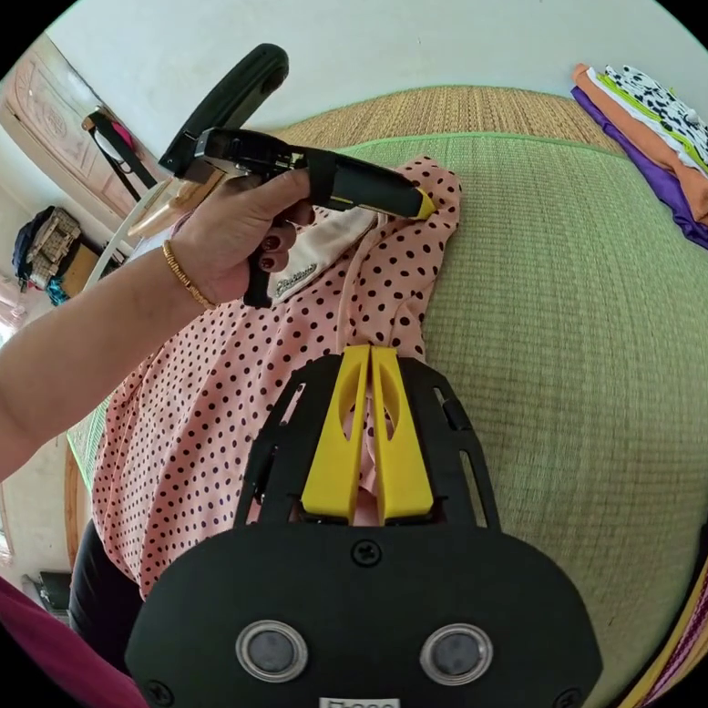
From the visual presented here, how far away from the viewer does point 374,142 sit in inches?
12.91

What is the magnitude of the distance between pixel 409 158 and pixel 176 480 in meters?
0.49

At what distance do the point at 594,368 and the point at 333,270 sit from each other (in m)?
0.25

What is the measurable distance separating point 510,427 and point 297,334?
19.3 cm

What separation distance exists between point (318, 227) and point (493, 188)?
0.20m

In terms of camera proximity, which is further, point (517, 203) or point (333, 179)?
point (517, 203)

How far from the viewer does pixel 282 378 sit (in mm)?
222

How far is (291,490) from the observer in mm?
63

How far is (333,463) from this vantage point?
7.0cm

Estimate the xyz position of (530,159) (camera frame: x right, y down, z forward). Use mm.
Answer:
(216, -244, 215)

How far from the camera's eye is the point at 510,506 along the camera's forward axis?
0.407ft

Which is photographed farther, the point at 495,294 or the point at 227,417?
the point at 227,417

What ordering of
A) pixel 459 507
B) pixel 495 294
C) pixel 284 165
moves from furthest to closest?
pixel 495 294, pixel 284 165, pixel 459 507

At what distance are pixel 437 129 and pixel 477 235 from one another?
0.26 meters

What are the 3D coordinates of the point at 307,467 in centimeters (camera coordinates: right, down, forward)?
(-1.4, 3.2, 6.9)

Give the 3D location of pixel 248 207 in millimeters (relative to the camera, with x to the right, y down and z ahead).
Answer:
(-68, -92, 139)

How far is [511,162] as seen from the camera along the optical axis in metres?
0.22

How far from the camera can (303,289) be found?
0.859 feet

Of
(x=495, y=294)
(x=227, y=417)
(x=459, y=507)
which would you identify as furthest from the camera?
(x=227, y=417)

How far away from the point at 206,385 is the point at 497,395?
0.27 m

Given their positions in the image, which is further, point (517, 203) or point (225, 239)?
point (517, 203)

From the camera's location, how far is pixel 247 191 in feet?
0.46

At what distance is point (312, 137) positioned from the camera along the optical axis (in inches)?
16.85
